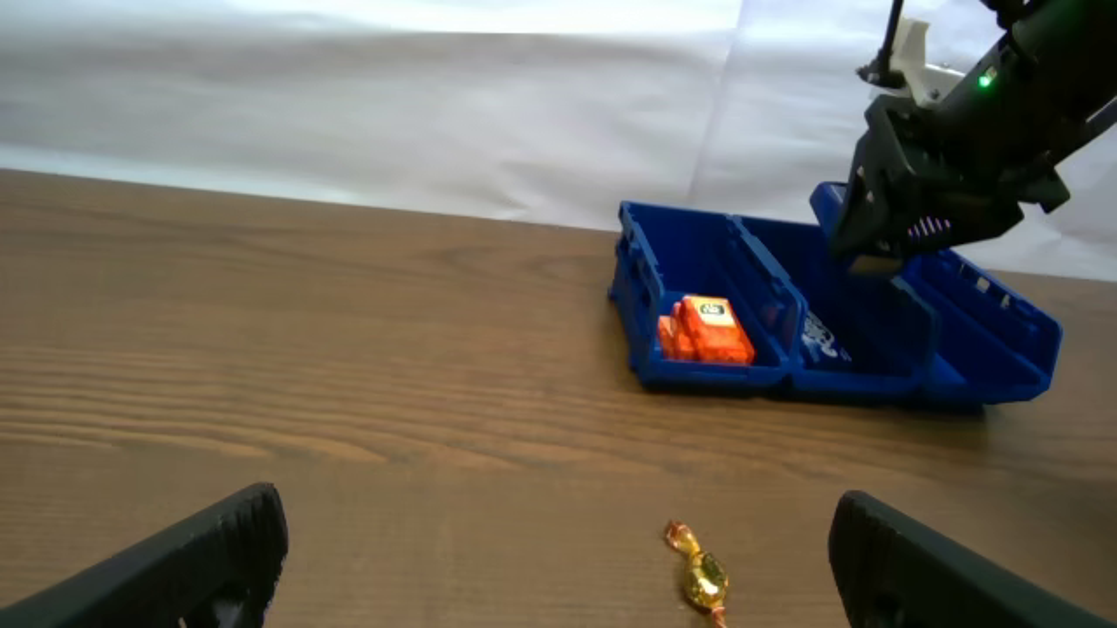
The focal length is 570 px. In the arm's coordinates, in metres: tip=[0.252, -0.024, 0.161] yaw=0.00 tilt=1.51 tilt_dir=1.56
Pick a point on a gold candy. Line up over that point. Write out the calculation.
Gold candy: pixel (704, 576)
Spot straight below the gripper: below the image
Offset right in the image ≈ 0.093 m
Offset up in the image ≈ 0.109 m
Image right, in the arm's axes = (cos(yaw), sin(yaw)) = (cos(0.00), sin(0.00)) = (1.000, 0.000)
Image up, in the arm's axes = (-sin(yaw), cos(yaw)) = (0.000, 1.000)
Move = offset right × image right + offset up × image up = 0.093 × (1.000, 0.000) + 0.109 × (0.000, 1.000) = (0.093, 0.109) m
Goal = tip + move = (0.252, -0.024) + (0.093, 0.109) = (0.345, 0.085) m
Distance to move = √(0.093² + 0.109²) = 0.143 m
Lined up before the move (within 0.02 m)? 0.143 ≥ 0.02, so no
